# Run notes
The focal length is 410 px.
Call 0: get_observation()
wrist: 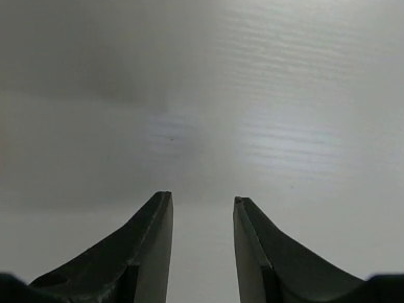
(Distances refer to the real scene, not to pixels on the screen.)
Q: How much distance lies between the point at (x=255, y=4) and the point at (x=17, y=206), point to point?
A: about 14.2 cm
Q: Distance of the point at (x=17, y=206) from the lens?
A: about 19.6 cm
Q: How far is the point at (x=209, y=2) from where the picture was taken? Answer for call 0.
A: about 15.7 cm
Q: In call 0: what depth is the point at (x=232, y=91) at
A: about 17.5 cm
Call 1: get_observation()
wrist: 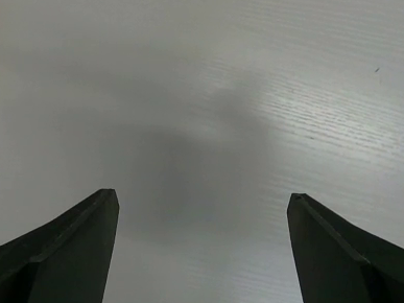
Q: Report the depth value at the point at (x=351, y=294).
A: about 8.5 cm
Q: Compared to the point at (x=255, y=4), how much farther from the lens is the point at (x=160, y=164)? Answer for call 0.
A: about 3.2 cm
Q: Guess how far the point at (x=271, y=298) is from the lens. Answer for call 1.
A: about 29.9 cm
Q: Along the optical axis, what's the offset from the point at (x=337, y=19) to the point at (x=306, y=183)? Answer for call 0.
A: about 3.9 cm
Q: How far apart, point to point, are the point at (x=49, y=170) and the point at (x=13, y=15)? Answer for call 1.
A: about 11.5 cm
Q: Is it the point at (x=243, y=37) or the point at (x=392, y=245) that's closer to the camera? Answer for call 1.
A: the point at (x=392, y=245)
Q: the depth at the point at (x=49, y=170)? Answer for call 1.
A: about 30.4 cm
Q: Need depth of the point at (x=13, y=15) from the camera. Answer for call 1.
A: about 29.5 cm
